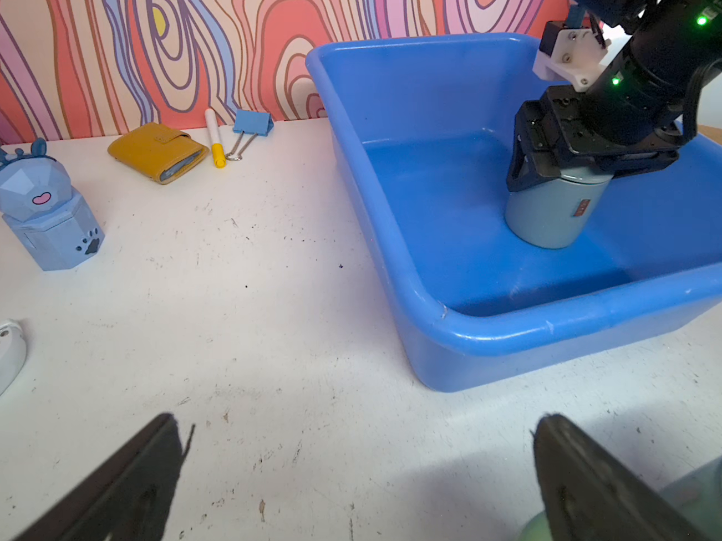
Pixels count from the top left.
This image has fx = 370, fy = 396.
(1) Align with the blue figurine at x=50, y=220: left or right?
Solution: From what I can see, left.
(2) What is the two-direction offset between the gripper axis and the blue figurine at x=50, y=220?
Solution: Move 0.270 m left and 0.056 m down.
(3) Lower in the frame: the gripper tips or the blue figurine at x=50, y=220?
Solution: In the frame, the gripper tips appear lower than the blue figurine at x=50, y=220.
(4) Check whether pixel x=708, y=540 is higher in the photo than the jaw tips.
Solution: No.
